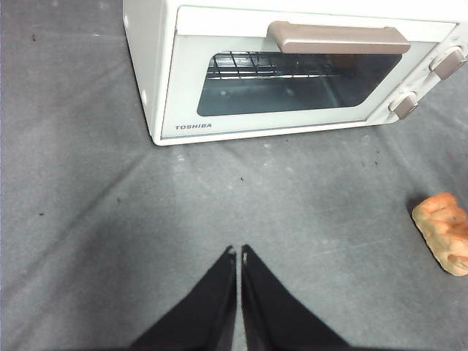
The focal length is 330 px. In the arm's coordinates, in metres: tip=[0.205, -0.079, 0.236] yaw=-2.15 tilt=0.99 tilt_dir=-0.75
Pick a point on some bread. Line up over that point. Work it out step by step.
Bread: pixel (439, 219)
Going straight down, the gripper lands at: (182, 337)
Gap right in the image ≈ 0.309 m
Gap up in the image ≈ 0.142 m
Image right, in the arm's axes = (cos(yaw), sin(yaw)) = (cos(-2.15), sin(-2.15)) = (-0.547, -0.837)
Image up, in the arm's axes = (-sin(yaw), cos(yaw)) = (0.837, -0.547)
Move = gap right × image right + gap up × image up = 0.309 × (-0.547, -0.837) + 0.142 × (0.837, -0.547) = (-0.050, -0.336) m
New position = tip + move = (0.205, -0.079) + (-0.050, -0.336) = (0.155, -0.415) m
Distance to move = √((-0.050)² + (-0.336)²) = 0.340 m
Lined up already (within 0.02 m)? 0.340 ≥ 0.02, so no
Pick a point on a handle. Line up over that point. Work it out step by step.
Handle: pixel (293, 38)
Going straight down, the gripper lands at: (182, 337)
Gap right in the image ≈ 0.048 m
Gap up in the image ≈ 0.182 m
Image right, in the arm's axes = (cos(yaw), sin(yaw)) = (cos(-2.15), sin(-2.15)) = (-0.547, -0.837)
Image up, in the arm's axes = (-sin(yaw), cos(yaw)) = (0.837, -0.547)
Move = gap right × image right + gap up × image up = 0.048 × (-0.547, -0.837) + 0.182 × (0.837, -0.547) = (0.126, -0.140) m
New position = tip + move = (0.205, -0.079) + (0.126, -0.140) = (0.331, -0.219) m
Distance to move = √(0.126² + (-0.140)²) = 0.188 m
Lined up already (within 0.02 m)? 0.188 ≥ 0.02, so no
